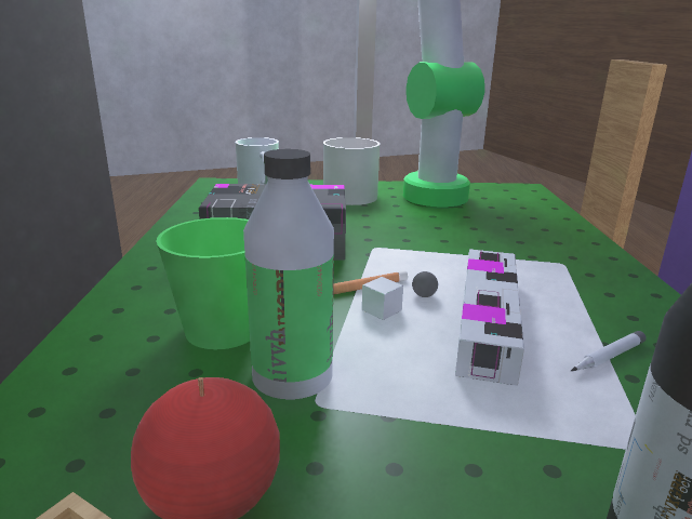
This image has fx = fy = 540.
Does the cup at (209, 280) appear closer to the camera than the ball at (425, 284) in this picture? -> yes
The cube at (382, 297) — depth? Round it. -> 19 inches
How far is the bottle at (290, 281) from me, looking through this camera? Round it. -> 14 inches
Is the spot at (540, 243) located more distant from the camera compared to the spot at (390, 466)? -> yes
